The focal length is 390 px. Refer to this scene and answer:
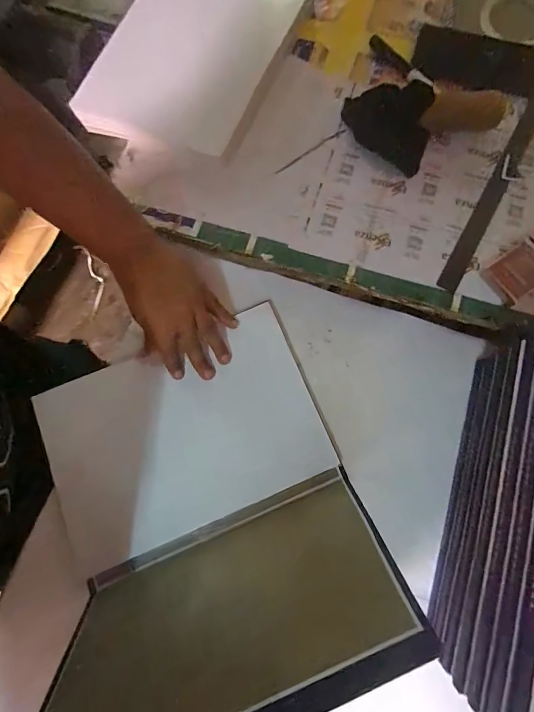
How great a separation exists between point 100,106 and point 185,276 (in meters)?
0.28

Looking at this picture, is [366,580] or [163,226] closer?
[366,580]

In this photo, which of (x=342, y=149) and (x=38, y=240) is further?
(x=38, y=240)

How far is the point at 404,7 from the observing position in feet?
1.70

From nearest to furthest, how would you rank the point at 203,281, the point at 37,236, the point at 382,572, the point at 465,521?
the point at 382,572
the point at 465,521
the point at 203,281
the point at 37,236

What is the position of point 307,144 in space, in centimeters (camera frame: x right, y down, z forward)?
(5.3, -26.9, 48.5)

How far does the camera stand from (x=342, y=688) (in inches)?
9.42

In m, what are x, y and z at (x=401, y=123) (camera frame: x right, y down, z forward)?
(0.166, -0.285, 0.458)

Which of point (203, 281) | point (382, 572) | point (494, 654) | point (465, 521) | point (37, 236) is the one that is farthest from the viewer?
point (37, 236)

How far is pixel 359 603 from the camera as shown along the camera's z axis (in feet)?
1.04

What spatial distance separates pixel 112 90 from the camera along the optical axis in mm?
519

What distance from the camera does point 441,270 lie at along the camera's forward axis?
0.43 meters

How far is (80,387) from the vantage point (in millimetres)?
476

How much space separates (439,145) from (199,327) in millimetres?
365

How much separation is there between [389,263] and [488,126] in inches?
8.60

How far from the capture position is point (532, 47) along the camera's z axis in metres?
0.48

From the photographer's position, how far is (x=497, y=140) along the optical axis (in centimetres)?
45.4

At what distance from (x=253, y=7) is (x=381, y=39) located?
6.76 inches

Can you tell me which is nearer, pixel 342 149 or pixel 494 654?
pixel 494 654

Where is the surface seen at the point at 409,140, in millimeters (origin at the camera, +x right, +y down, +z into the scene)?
(176, -264, 458)

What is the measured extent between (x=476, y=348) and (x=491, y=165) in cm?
22.7

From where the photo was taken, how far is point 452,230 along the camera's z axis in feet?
1.44

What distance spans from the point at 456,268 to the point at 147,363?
1.248ft
